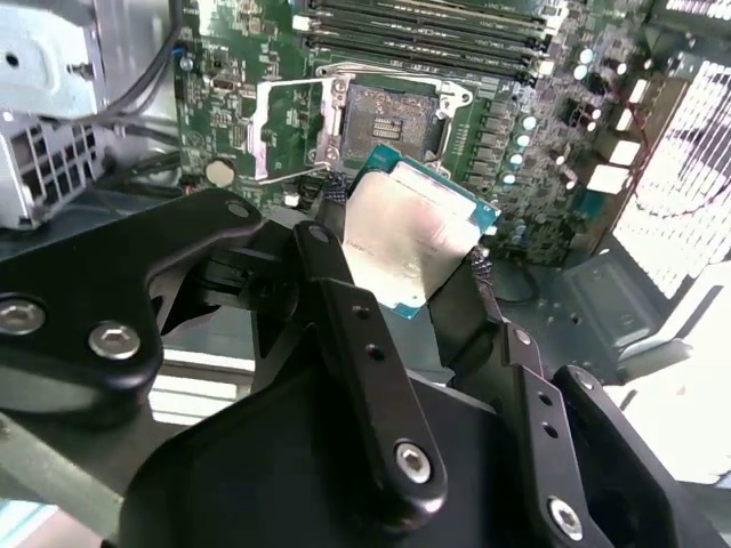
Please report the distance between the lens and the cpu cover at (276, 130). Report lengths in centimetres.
Its depth is about 31.2 centimetres.
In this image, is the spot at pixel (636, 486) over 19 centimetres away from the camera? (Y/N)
N.
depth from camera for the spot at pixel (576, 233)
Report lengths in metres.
Depth: 0.326 metres.
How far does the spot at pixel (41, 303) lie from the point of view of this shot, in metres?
Its depth is about 0.061 metres.
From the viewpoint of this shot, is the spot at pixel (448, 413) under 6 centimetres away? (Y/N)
N.
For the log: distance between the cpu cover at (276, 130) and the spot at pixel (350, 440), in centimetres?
28.1 centimetres or so.
